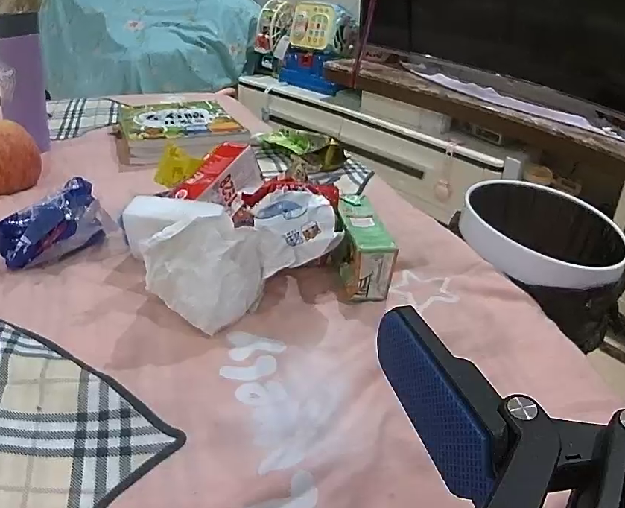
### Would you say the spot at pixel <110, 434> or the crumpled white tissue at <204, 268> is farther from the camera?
the crumpled white tissue at <204, 268>

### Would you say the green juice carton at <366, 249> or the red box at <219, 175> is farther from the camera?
the red box

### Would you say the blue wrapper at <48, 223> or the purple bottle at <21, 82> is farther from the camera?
the purple bottle

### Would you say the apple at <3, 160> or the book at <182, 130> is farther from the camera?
the book

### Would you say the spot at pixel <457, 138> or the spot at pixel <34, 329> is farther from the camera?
the spot at pixel <457, 138>

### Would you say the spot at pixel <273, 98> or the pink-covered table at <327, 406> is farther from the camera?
the spot at pixel <273, 98>

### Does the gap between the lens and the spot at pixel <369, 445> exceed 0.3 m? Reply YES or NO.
NO

